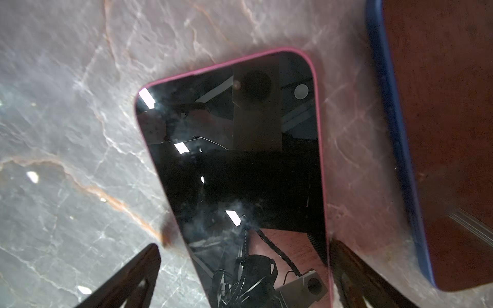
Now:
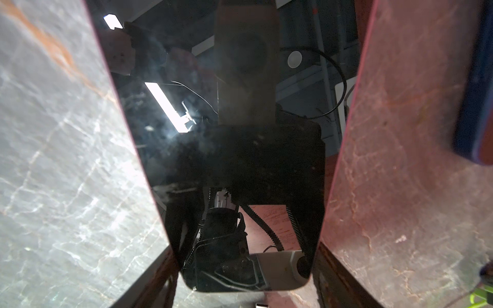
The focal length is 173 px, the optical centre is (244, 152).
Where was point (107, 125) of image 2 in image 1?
[186, 270]
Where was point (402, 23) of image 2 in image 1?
[357, 216]
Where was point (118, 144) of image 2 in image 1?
[190, 279]
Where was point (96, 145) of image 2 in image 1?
[177, 280]
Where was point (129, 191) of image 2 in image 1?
[194, 305]
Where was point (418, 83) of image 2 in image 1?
[380, 241]
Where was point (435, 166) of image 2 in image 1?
[413, 285]
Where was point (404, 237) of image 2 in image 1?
out of view
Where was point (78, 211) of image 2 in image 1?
out of view
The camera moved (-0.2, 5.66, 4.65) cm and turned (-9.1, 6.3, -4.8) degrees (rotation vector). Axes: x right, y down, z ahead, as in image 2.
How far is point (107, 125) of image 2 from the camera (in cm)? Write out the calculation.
Match in image 1: (186, 270)
Lens distortion: small, but non-square pixels can throw off triangulation
Estimated depth ~ 6.5 cm
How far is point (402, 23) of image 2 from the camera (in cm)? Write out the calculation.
Match in image 1: (357, 216)
Lens distortion: small, but non-square pixels can throw off triangulation
Estimated depth ~ 5.2 cm
